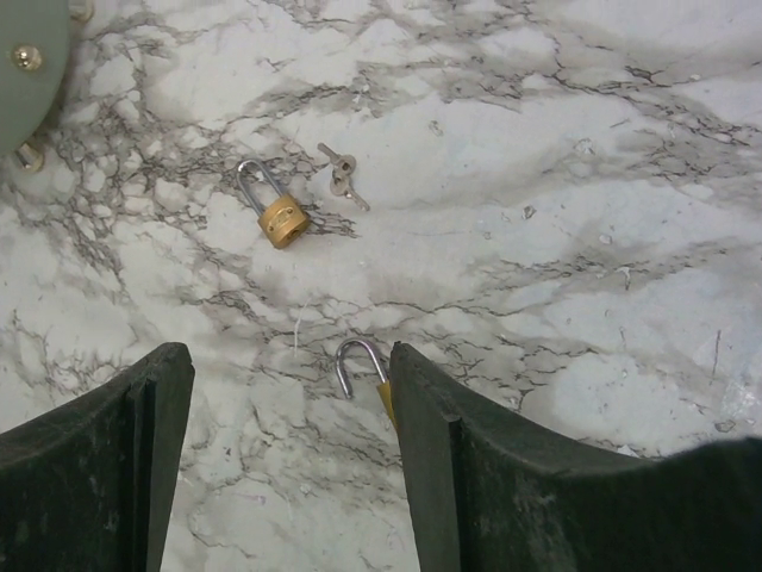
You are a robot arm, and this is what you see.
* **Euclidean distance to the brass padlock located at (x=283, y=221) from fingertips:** 0.21 m.
